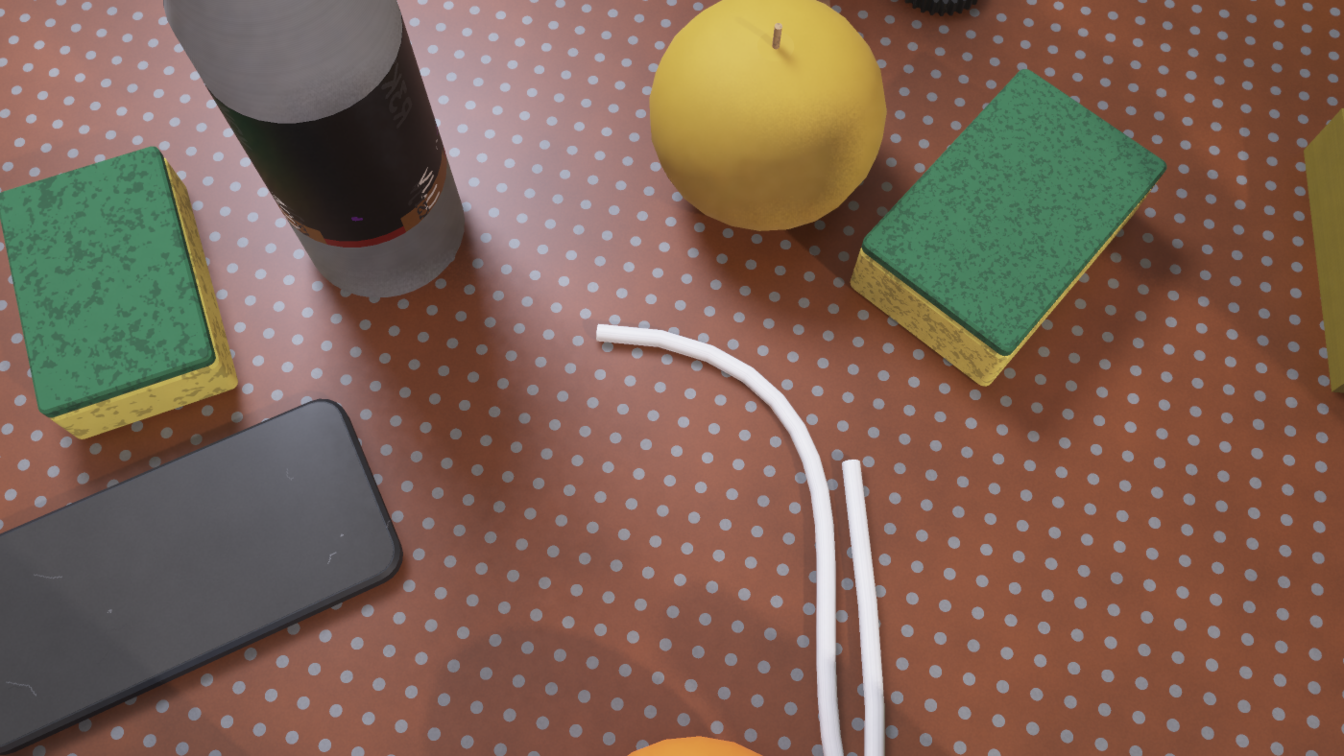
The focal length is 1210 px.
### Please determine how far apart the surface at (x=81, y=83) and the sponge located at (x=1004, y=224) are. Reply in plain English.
It's about 14.2 in.

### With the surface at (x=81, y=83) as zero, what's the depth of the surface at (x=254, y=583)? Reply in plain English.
That's about -3.2 in.

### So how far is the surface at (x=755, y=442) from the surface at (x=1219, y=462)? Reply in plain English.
About 6.4 in, straight-line.

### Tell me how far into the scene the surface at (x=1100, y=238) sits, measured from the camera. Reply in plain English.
The depth is 16.4 in.

